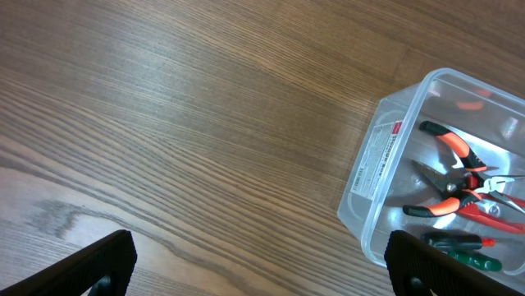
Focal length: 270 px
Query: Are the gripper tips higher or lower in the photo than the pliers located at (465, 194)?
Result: Lower.
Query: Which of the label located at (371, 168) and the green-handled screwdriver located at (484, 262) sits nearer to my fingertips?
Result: label
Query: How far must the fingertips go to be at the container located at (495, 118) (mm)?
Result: 394
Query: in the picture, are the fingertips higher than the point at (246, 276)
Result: Yes.
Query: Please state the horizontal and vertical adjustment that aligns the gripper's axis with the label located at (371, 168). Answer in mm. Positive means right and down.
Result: [110, 64]
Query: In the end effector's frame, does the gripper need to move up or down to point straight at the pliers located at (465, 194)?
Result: down
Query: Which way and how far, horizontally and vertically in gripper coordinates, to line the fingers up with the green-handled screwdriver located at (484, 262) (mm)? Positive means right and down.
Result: [283, 206]
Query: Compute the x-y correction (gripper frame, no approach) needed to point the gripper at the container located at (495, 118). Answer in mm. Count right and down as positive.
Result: [300, 42]
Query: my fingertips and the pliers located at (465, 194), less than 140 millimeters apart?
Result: No.
